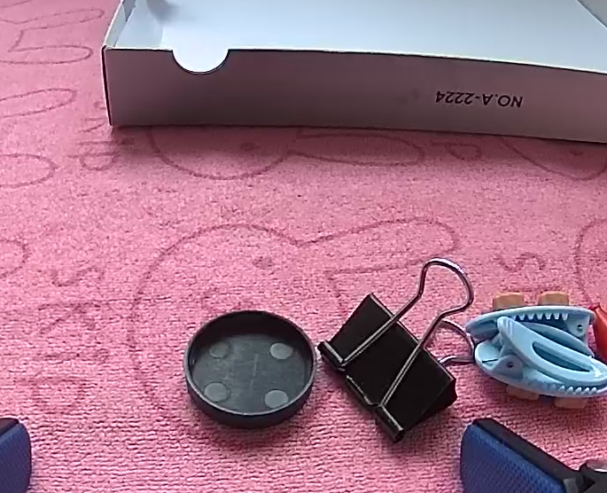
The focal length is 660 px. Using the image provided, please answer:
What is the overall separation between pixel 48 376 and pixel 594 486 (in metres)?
0.139

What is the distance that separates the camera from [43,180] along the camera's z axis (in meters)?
0.235

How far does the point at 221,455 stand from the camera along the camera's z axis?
15.6cm

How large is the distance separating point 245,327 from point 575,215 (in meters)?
0.138

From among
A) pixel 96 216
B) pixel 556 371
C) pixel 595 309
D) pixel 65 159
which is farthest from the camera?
pixel 65 159

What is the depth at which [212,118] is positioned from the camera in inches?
10.28

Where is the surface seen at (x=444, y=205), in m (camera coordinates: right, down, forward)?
(0.051, -0.015, 0.235)

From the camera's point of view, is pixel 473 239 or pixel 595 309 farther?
pixel 473 239

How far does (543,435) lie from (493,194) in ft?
0.344

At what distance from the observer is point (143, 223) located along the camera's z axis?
0.716 feet

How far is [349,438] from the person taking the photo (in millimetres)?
162

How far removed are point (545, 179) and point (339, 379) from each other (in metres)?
0.133

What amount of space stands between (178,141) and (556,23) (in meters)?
0.278

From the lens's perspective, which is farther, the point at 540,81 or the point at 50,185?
the point at 540,81

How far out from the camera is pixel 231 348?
17.6 cm

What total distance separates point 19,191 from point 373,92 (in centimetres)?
14.1

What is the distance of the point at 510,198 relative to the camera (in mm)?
242

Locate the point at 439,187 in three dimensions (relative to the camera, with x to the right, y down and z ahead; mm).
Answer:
(51, -22, 244)

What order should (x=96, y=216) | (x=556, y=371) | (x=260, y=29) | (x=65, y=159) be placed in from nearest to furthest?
1. (x=556, y=371)
2. (x=96, y=216)
3. (x=65, y=159)
4. (x=260, y=29)

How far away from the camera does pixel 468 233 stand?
22.5cm

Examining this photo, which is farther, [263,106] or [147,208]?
[263,106]

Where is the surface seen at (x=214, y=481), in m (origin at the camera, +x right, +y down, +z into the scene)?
(-0.021, 0.056, 0.151)

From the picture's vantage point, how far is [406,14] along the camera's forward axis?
0.378 m
